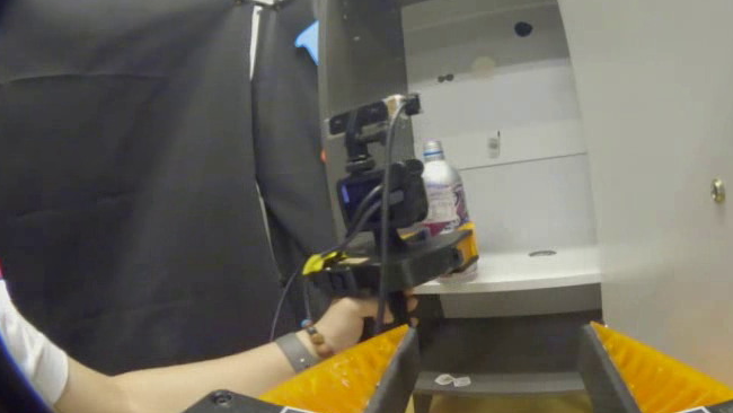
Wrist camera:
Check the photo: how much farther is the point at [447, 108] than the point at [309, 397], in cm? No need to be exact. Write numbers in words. Fifty-three centimetres.
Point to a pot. Not in the image.
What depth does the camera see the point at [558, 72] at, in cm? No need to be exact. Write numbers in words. Fifty-two centimetres.
